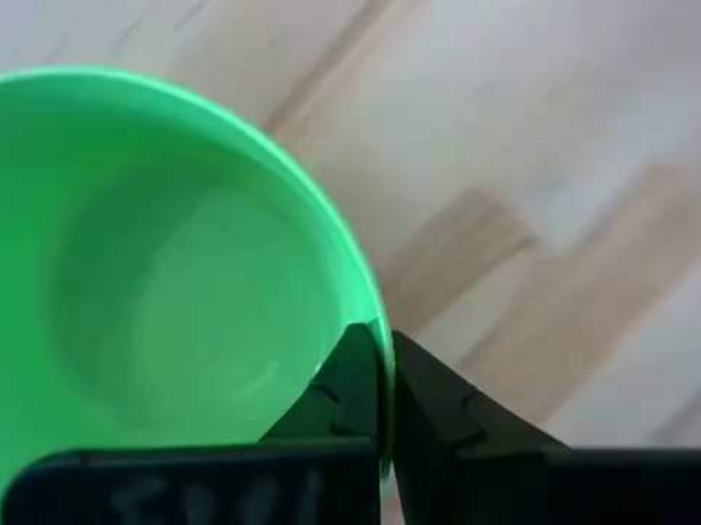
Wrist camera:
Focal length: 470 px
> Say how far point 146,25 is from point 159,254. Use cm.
about 6.2 centimeters
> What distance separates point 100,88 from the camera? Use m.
about 0.090 meters
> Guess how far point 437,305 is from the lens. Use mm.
about 157 millimeters
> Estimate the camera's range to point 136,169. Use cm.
about 12.5 centimeters
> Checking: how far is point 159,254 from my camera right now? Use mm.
about 137 millimeters
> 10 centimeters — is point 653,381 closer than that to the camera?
no
